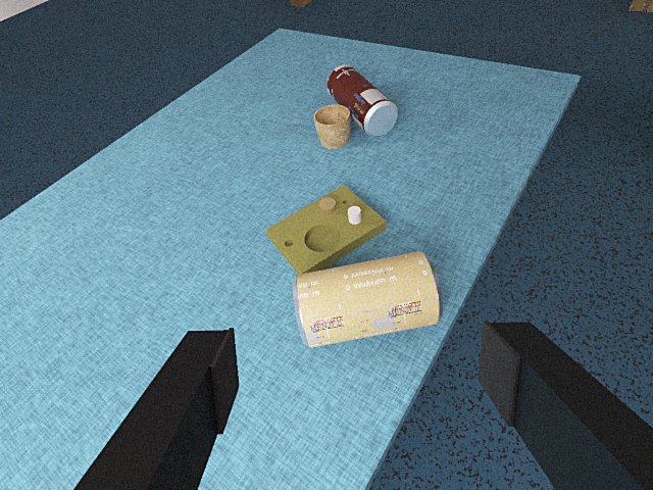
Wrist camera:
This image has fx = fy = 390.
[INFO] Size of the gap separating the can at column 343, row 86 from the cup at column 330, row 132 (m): 0.009
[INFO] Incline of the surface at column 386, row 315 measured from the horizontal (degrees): 62
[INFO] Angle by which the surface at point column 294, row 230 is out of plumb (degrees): 90
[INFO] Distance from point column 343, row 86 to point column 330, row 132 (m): 0.091
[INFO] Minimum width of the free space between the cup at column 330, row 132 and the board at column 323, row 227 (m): 0.090
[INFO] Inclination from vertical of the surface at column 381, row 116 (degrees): 0
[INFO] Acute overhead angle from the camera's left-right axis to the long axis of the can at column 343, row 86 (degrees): 66
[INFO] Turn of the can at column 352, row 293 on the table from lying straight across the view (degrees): 8
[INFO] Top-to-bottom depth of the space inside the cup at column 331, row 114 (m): 0.038
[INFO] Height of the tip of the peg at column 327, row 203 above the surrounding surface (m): 0.008
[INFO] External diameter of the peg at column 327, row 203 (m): 0.019
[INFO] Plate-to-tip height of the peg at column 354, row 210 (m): 0.015
